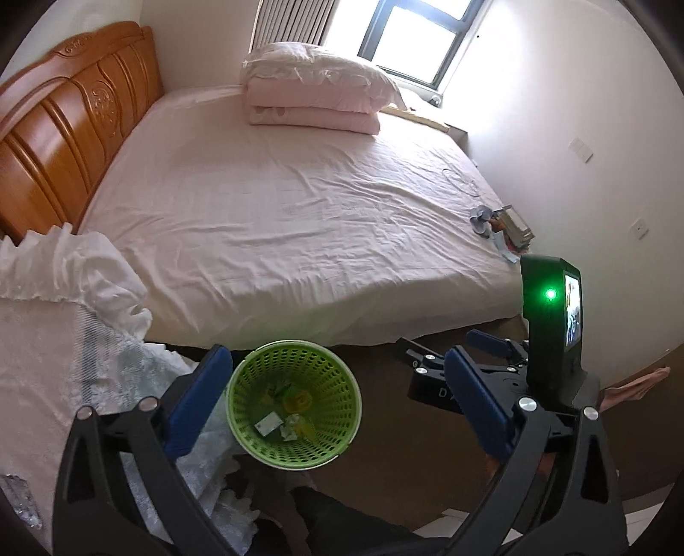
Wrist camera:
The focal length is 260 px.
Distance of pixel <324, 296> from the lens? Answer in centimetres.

Maybe 62.9 centimetres.

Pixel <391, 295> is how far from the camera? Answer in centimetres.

69.9 centimetres, roughly.

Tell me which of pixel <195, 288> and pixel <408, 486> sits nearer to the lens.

Going with pixel <195, 288>.

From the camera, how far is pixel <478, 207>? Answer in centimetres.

Looks like 102.9 centimetres.

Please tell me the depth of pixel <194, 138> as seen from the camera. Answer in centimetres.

Its depth is about 83.7 centimetres.

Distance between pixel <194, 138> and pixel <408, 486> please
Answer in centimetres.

Looks like 170.9 centimetres.

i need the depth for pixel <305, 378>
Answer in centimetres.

Pixel <305, 378> sits about 66.8 centimetres away.

